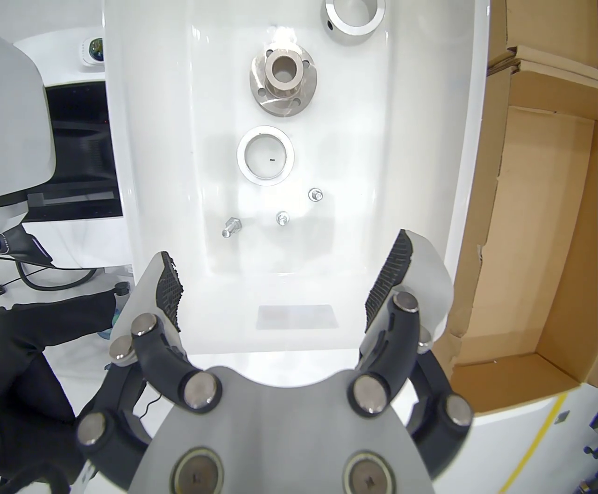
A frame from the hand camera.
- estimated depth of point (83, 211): 55.0 cm.
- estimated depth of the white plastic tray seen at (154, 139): 19.7 cm.
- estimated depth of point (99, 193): 56.4 cm.
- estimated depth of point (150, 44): 17.2 cm.
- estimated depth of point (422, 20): 17.4 cm.
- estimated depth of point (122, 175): 11.6 cm.
